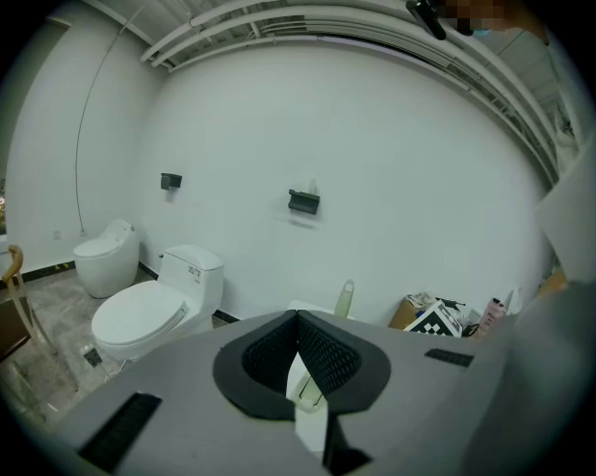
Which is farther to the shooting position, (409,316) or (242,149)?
(242,149)

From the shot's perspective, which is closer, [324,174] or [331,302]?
[324,174]

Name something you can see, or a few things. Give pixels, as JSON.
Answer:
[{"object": "brush handle", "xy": [345, 297]}]

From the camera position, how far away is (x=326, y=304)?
890 millimetres

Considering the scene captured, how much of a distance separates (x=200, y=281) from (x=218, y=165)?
0.77 m

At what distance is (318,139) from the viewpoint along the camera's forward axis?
2.500 feet

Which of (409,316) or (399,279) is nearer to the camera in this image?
(409,316)

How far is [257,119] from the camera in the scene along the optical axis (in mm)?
796

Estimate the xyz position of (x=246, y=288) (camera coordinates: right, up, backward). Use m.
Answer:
(-0.365, -0.364, -0.972)

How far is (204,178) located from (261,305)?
1.02 m

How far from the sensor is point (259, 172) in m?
0.84

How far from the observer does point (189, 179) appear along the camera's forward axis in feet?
3.07

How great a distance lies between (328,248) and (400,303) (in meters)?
0.63

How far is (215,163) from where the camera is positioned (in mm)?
885

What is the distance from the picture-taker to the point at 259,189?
861 millimetres

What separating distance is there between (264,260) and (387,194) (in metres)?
0.85

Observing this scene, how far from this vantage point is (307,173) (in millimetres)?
802

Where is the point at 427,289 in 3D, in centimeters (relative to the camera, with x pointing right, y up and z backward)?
(87.7, -35.0, -76.3)
